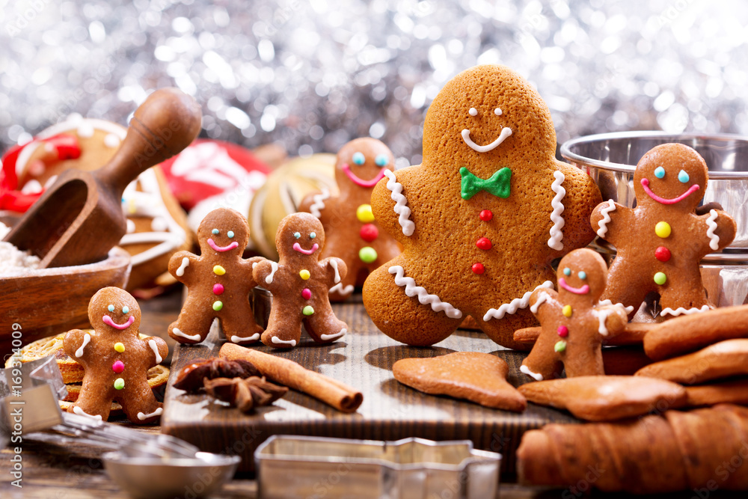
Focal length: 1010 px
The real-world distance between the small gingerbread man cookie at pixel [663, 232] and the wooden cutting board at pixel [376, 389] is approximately 15.6 cm.
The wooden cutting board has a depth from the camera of 47.4 cm.
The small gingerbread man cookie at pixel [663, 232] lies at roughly 48.4 cm from the camera.
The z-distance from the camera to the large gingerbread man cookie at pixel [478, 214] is 51.5 cm.
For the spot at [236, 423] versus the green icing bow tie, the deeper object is the green icing bow tie.
